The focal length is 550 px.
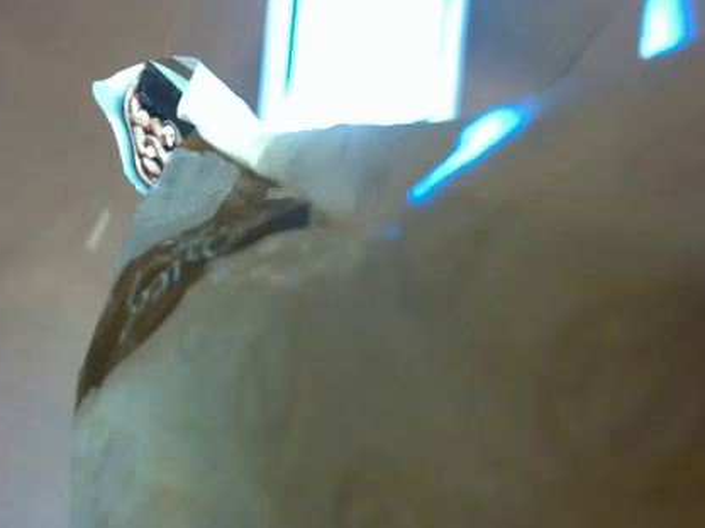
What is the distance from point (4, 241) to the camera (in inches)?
11.10

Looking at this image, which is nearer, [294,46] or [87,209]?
[294,46]

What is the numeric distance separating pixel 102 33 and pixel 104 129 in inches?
2.72

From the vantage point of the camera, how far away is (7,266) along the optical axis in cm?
27.8

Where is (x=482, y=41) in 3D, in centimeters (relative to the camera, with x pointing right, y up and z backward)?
(8.0, 13.9, -34.8)

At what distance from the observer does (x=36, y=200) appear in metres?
0.292

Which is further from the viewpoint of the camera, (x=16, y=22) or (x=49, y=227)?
(x=16, y=22)

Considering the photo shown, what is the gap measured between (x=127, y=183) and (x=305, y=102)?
0.117m

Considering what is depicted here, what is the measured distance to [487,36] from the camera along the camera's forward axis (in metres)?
0.344

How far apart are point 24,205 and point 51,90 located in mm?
75

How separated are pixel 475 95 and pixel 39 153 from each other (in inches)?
10.49

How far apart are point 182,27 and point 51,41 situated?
79mm

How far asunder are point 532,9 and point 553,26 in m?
0.015

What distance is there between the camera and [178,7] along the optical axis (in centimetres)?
34.8

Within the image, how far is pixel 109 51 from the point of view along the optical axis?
0.329 m

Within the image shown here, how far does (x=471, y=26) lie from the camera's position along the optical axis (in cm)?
34.3

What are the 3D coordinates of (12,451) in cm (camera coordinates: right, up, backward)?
(-16.3, -9.0, -25.1)

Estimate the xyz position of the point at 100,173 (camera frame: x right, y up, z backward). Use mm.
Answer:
(-143, 51, -303)

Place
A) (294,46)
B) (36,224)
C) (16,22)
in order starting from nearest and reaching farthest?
1. (294,46)
2. (36,224)
3. (16,22)

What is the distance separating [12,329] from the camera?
0.269 meters

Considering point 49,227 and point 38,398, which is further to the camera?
point 49,227

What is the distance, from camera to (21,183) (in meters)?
0.293

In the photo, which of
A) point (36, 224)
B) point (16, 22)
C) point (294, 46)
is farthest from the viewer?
point (16, 22)
